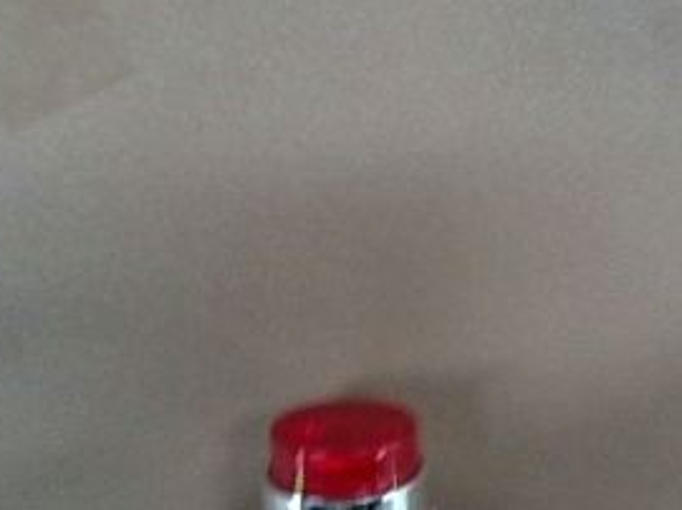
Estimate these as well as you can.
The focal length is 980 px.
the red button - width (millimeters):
23
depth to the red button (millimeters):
149
